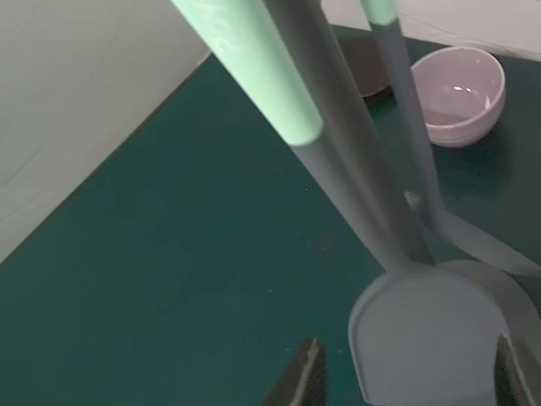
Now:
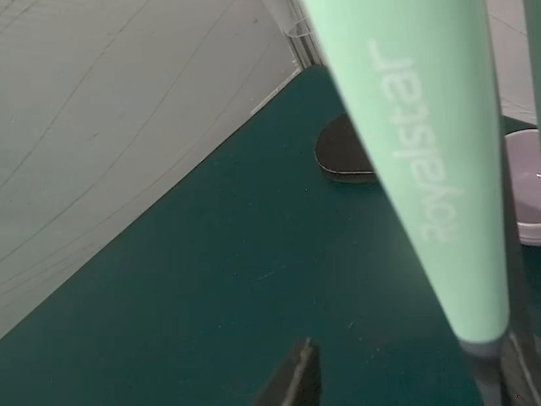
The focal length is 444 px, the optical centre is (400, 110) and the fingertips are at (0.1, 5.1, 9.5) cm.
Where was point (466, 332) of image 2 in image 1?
[288, 136]
